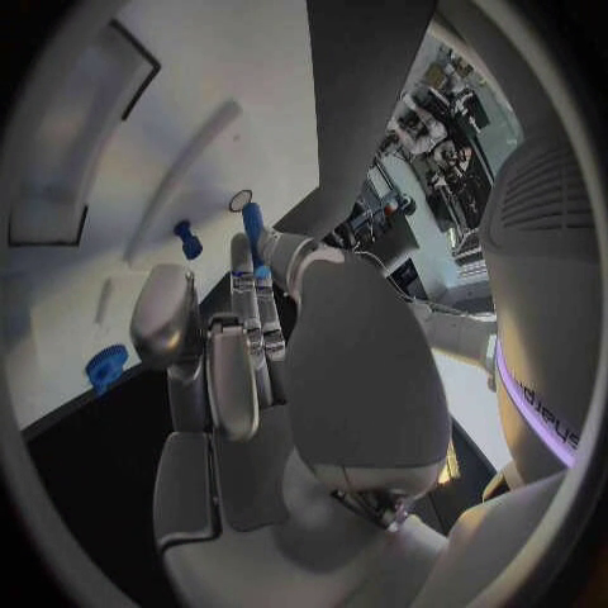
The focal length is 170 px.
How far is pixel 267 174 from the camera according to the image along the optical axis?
12.3cm

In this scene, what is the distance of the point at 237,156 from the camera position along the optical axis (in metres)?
0.088

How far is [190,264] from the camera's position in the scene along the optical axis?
14.3 centimetres

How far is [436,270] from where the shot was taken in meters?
2.460

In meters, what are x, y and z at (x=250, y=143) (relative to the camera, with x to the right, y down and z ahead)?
(-0.031, -0.080, 0.087)

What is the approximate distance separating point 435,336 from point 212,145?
0.512 meters

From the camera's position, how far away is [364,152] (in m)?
0.205

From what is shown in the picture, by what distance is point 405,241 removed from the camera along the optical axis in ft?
4.400

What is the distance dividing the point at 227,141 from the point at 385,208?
1.728 m

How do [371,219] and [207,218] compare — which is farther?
[371,219]

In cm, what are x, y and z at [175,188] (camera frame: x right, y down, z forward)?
(-6.9, -5.1, 7.2)

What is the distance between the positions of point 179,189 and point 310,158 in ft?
0.405

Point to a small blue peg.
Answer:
[252,228]

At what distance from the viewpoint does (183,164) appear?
6.5 centimetres

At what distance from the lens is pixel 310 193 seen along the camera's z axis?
21.8 centimetres

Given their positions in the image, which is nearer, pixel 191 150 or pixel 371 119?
pixel 191 150

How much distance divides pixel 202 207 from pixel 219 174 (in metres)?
0.023
